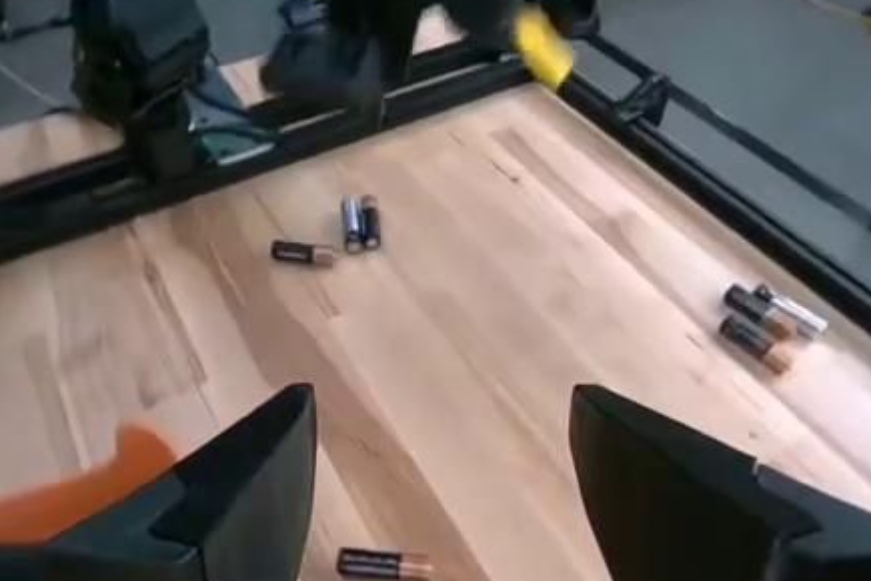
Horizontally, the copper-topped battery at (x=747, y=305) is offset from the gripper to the right.
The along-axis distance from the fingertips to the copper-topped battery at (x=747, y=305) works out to 32 centimetres.
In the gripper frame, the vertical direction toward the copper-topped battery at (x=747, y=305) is down.
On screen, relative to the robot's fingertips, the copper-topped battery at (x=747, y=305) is higher.
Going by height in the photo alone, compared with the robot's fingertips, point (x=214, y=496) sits lower.
